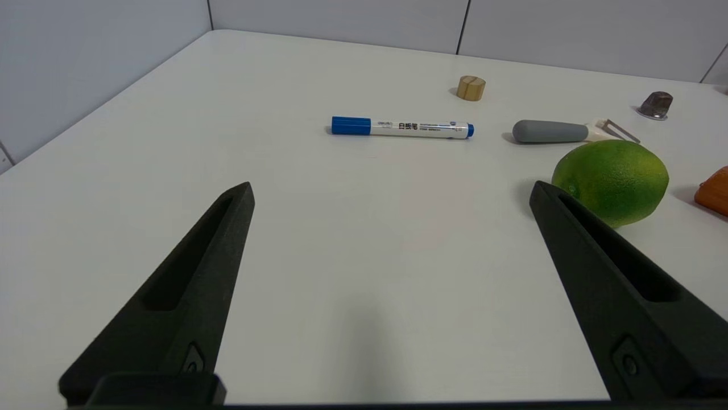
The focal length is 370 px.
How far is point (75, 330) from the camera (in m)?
0.189
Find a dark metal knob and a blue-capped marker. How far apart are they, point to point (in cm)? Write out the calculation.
Dark metal knob: at (653, 109), depth ≈ 46.6 cm
Blue-capped marker: at (350, 126), depth ≈ 35.6 cm
Gap across the image ≈ 38.6 cm
Depth gap = 46.6 - 35.6 = 11.0 cm
Total distance = √(gap across the image² + depth gap²) = √(38.6² + 11.0²) = 40.1 cm
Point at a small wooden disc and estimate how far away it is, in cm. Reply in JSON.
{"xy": [471, 86], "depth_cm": 44.6}
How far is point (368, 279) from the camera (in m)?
0.231
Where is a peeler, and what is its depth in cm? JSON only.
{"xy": [532, 131], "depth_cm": 37.0}
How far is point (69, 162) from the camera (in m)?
0.293
